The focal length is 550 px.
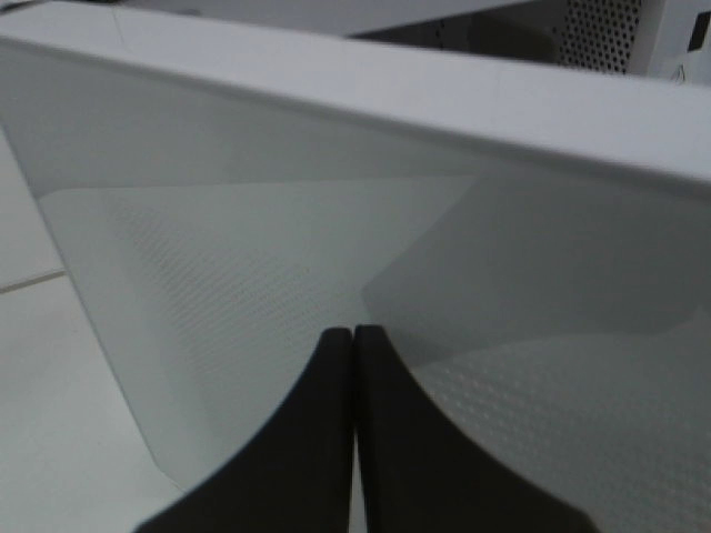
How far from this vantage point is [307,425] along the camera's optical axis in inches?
3.16

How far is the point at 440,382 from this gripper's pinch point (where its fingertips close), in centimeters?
1.9

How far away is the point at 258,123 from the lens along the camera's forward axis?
0.373 ft

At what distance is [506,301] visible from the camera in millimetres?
100

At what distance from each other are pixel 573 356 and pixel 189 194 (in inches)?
3.85

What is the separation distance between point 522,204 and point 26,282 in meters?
0.482

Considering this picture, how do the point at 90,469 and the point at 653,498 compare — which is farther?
the point at 90,469

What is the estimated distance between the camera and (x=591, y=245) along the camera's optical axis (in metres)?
0.085

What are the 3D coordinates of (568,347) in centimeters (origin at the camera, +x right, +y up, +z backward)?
(3.8, -1.8, -9.7)

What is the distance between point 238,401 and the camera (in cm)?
19.2

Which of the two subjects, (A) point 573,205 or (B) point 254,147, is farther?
(B) point 254,147

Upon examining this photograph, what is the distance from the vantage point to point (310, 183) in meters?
0.114

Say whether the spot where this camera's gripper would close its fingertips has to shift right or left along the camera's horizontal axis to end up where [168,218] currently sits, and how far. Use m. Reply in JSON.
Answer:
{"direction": "left", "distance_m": 0.052}

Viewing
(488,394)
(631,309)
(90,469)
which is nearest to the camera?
(631,309)

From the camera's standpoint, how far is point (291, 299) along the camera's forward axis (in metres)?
0.140

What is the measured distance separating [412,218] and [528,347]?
32mm

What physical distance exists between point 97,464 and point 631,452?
309mm

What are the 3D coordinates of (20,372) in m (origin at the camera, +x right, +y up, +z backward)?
(-0.229, -0.090, -0.381)

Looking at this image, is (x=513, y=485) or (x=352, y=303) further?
(x=352, y=303)

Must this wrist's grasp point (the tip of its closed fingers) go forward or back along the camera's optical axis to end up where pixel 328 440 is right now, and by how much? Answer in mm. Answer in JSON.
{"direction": "back", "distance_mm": 44}

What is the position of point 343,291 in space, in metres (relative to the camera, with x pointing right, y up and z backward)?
(-0.002, -0.011, -0.126)

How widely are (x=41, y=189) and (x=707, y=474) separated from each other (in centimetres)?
20.3

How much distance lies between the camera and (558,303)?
0.307 ft

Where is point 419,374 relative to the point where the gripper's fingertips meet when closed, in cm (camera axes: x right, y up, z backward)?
(1.5, 0.2, -0.4)

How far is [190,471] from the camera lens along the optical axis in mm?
273

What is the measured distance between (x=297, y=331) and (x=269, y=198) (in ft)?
0.132

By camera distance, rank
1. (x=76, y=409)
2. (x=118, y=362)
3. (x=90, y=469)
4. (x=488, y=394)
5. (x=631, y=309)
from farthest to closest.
1. (x=76, y=409)
2. (x=90, y=469)
3. (x=118, y=362)
4. (x=488, y=394)
5. (x=631, y=309)
